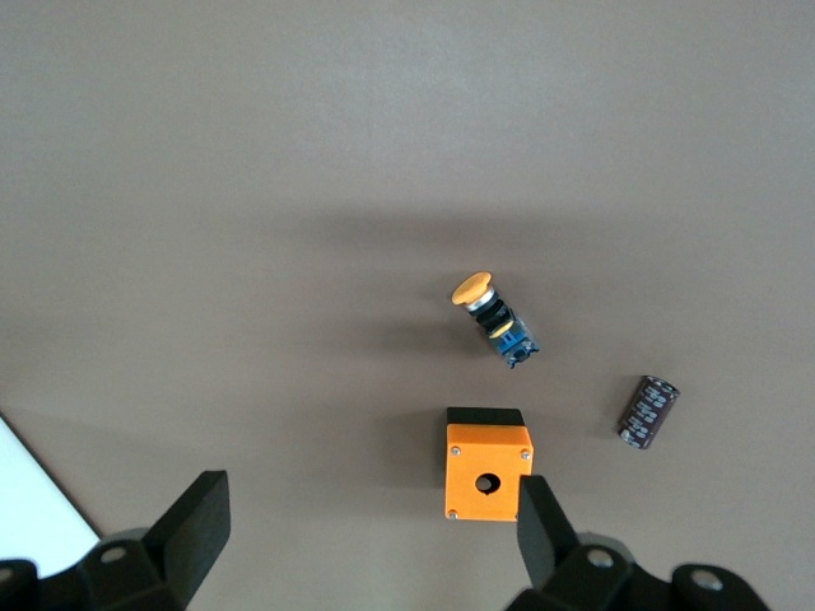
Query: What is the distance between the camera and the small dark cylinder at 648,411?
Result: 17.1 in from the camera.
